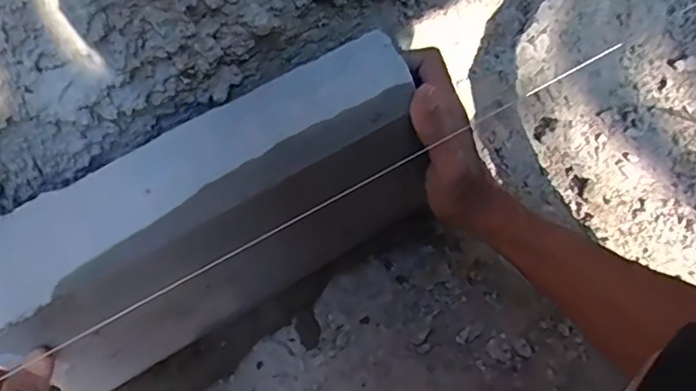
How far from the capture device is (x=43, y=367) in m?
0.346

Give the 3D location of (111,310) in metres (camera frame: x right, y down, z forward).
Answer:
(-0.157, 0.076, 0.365)

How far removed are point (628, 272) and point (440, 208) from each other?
13.5cm

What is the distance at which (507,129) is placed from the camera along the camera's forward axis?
0.662 meters

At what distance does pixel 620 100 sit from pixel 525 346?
0.342m

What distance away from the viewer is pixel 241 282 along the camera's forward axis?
1.491 feet

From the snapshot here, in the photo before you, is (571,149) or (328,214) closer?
(328,214)

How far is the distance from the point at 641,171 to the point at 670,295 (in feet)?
1.093

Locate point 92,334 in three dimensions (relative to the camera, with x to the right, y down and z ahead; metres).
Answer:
(-0.175, 0.095, 0.377)

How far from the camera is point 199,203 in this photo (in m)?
0.352

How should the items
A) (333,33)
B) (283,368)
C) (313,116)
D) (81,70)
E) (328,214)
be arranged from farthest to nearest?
(283,368) > (328,214) > (333,33) > (313,116) > (81,70)

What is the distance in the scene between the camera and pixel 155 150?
1.189 feet

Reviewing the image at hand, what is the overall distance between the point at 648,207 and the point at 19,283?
2.088ft

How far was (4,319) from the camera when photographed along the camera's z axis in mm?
311

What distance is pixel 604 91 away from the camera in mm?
715

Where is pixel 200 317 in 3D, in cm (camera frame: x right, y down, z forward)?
(-12.0, 9.9, 45.3)

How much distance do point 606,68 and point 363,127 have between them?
1.538ft

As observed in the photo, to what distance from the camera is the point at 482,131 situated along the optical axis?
2.154 ft

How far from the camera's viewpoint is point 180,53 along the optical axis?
0.348 metres

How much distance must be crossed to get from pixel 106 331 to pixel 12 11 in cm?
21.7

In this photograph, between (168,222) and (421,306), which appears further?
(421,306)

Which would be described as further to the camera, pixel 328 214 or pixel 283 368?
pixel 283 368

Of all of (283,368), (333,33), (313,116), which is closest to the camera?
(313,116)
